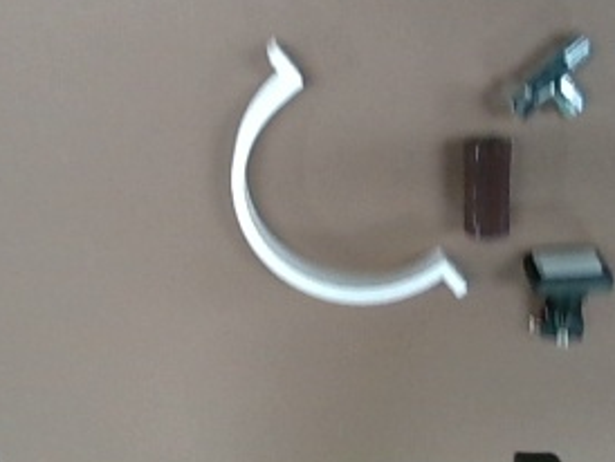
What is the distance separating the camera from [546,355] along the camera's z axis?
610mm

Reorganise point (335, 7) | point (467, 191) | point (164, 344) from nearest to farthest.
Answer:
point (335, 7), point (467, 191), point (164, 344)

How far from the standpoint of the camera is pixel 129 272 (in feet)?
1.897

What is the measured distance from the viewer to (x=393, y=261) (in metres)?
0.579

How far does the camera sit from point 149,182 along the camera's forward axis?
55.4 centimetres

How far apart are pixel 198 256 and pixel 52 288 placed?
10.0 cm

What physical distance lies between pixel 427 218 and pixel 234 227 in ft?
0.412

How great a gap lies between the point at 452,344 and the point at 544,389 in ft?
0.252

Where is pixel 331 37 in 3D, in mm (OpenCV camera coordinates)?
(14, -118, 522)

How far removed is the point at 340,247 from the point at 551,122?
0.157 m

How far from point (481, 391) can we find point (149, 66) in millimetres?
319

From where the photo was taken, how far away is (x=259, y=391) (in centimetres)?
61.4

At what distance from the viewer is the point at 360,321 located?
0.596m

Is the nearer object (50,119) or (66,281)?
(50,119)

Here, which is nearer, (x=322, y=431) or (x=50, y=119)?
(x=50, y=119)

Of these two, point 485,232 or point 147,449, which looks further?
point 147,449

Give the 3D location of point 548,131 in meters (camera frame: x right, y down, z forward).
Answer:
(0.153, -0.064, 0.548)

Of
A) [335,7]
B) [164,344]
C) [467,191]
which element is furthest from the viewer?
[164,344]

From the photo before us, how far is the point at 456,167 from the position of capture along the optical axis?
1.822 ft

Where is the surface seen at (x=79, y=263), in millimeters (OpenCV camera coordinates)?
(-150, 21, 575)

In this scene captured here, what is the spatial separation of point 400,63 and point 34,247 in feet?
0.867

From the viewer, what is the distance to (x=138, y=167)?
0.550 m

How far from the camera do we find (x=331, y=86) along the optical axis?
1.751 feet
